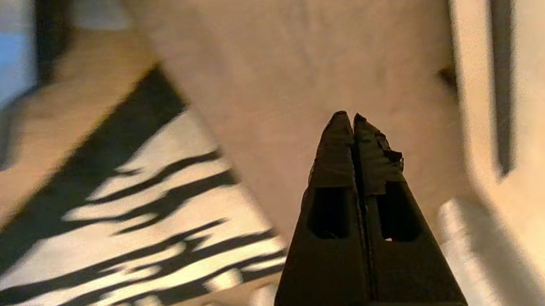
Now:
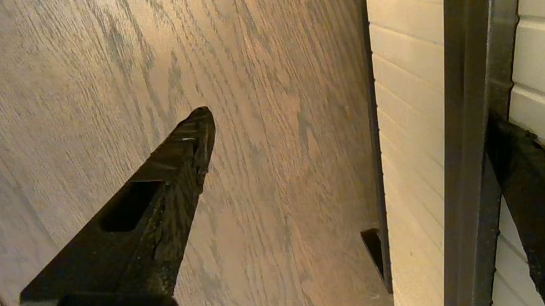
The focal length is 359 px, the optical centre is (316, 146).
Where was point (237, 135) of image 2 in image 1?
out of view
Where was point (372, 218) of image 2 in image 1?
[445, 54]
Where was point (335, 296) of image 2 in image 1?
[420, 124]
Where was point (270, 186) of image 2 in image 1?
[370, 35]
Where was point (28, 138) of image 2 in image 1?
[218, 13]
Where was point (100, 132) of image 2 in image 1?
[259, 4]
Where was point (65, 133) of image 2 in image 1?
[238, 7]
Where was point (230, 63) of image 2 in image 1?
out of view
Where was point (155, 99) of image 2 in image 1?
out of view
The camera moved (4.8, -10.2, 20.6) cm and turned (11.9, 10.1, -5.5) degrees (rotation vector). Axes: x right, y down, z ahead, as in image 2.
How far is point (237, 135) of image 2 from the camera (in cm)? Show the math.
Match in image 1: out of view, so can't triangulate
Estimated depth ≈ 39.7 cm
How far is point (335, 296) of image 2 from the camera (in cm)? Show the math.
Match in image 1: (420, 124)
Lens distortion: small
Without the rotation = (420, 124) rotated by (-11.9, -10.1, 5.5) degrees = (353, 205)
Parallax in y = 205 - 296 = -91 px
Pixels from centre = 205 - 146 = 59 px
Depth = (focal length * move down - pixels from centre * move ahead) / parallax = (359 * (-10.2) - 59 * 20.6) / (-91) = (-3661.8 - 1215.4) / (-91) = -4877.2 / (-91) = 53.6 cm
